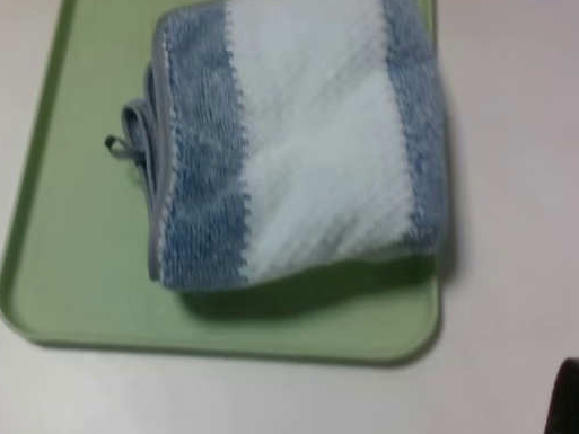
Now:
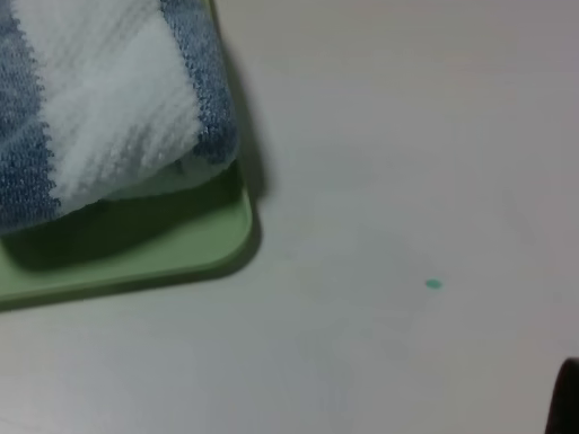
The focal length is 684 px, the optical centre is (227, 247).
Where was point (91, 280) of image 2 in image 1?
[259, 344]
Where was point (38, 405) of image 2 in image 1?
out of view
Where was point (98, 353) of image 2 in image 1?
[258, 427]
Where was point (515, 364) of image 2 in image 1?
out of view
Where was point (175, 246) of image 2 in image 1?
[349, 323]
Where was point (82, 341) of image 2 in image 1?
[244, 409]
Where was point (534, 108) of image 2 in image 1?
out of view
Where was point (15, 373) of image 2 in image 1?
[176, 429]
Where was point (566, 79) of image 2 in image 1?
out of view
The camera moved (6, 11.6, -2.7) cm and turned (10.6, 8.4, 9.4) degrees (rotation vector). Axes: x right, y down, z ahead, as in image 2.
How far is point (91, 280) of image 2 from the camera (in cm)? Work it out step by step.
Match in image 1: (259, 344)
Lens distortion: small
Corrected for the turn = (259, 344) rotated by (-10.6, -8.4, -9.4) degrees = (185, 480)
Shift in y = 480 - 280 = 200 px
Pixels from centre = 480 - 247 = 233 px
Depth = (focal length * move down - pixels from centre * move ahead) / shift = (684 * 11.6 - 233 * (-2.7)) / 200 = (7934.4 - (-629.1)) / 200 = 8563.5 / 200 = 42.8 cm
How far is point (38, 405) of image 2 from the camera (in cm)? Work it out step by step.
Match in image 1: out of view, so can't triangulate
Estimated depth ~ 39.1 cm
